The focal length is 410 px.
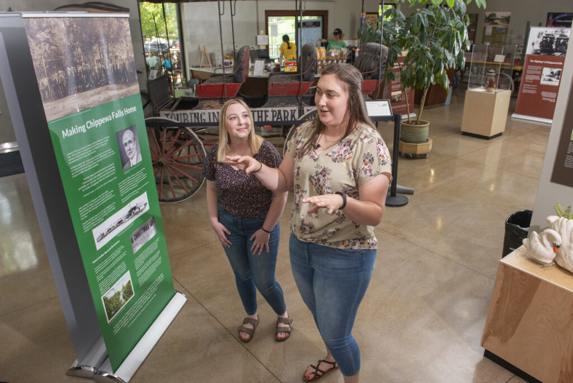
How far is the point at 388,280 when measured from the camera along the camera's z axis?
11.0 ft

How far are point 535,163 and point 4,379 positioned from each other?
6622 mm

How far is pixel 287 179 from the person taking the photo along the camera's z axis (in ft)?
6.62

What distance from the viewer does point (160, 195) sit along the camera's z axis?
5.08m

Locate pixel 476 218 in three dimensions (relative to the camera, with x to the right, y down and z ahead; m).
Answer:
(2.04, 0.29, 4.40)

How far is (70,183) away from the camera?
6.36 ft

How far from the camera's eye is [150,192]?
269 centimetres

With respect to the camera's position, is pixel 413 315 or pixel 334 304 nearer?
pixel 334 304

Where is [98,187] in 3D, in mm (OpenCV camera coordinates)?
(-986, -22, 2148)

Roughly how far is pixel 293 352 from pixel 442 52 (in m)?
4.63

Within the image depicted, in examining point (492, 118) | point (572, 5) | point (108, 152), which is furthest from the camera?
point (572, 5)

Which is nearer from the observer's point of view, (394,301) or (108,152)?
(108,152)

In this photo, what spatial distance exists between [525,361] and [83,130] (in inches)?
106

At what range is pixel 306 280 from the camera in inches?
77.6

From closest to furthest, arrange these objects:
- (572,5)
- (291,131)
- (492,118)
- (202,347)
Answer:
(202,347) < (291,131) < (492,118) < (572,5)

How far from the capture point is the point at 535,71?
8.20 meters

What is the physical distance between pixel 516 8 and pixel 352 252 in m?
14.3

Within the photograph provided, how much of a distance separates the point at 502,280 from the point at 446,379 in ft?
2.21

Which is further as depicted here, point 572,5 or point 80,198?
point 572,5

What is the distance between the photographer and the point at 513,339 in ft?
7.74

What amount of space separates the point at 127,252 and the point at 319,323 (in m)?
1.25

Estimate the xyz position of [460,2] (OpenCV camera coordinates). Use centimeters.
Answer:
(228, -248, 536)

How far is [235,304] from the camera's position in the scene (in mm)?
3123
